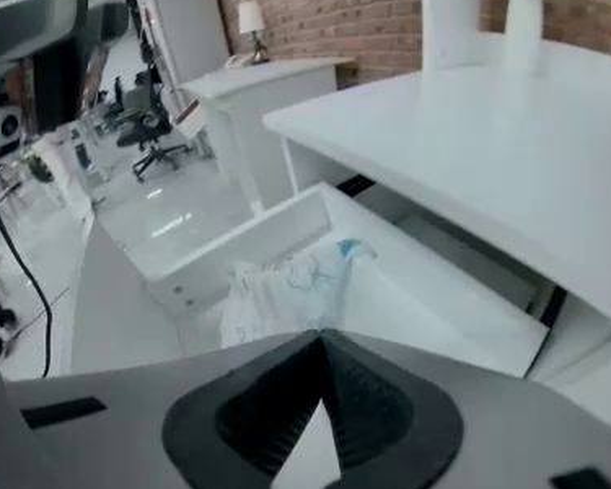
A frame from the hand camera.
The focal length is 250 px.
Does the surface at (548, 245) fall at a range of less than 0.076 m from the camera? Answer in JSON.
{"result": false}
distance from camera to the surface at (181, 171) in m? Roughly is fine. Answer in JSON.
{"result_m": 2.0}
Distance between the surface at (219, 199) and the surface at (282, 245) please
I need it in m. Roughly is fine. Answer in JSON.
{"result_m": 1.4}
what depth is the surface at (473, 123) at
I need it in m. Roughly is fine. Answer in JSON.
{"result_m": 0.2}
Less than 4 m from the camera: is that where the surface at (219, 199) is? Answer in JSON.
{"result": true}
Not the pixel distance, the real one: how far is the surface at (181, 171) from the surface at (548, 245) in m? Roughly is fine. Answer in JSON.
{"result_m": 2.4}
